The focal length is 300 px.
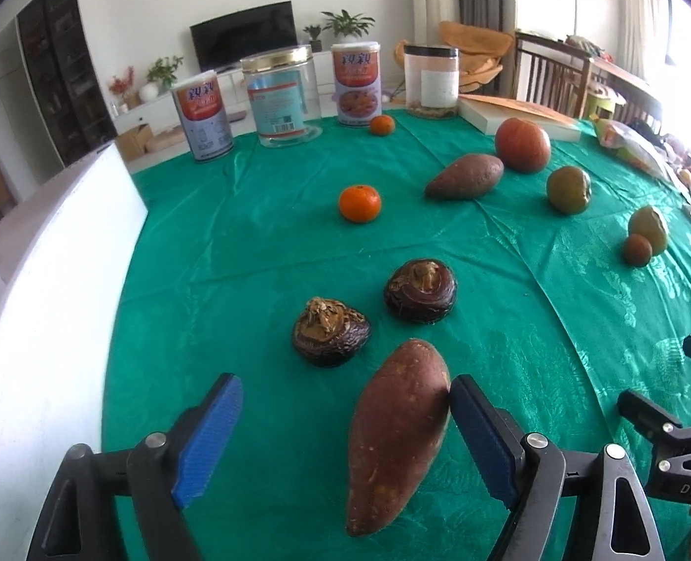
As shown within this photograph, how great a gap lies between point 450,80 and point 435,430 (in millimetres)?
445

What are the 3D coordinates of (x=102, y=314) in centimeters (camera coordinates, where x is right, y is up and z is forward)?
(-18.7, -2.3, 17.9)

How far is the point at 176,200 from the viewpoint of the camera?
30.0 cm

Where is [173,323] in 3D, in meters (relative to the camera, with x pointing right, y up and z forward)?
(-0.121, -0.029, 0.188)

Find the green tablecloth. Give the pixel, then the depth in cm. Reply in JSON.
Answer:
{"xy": [259, 265], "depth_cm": 21.7}

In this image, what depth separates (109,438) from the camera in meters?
0.131

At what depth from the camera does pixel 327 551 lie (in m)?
0.096

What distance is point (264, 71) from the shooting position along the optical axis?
11.22 inches

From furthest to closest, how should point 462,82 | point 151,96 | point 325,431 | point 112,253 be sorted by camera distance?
point 151,96 > point 462,82 > point 112,253 > point 325,431

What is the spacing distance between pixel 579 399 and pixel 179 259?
309 mm

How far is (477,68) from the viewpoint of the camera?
1.326m

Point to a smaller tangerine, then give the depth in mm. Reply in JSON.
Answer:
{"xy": [381, 124], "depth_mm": 345}

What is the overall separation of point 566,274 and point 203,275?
27.8cm

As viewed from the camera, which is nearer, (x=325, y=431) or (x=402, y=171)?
(x=325, y=431)

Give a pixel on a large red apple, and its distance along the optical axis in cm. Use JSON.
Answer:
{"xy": [523, 144], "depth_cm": 25.8}

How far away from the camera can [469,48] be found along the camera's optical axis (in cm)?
158.7

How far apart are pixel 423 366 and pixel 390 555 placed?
0.091 metres

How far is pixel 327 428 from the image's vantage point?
138mm

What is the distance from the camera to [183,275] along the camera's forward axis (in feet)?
0.718

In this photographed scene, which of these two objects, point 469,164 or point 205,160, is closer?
point 469,164

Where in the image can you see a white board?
(42,290)
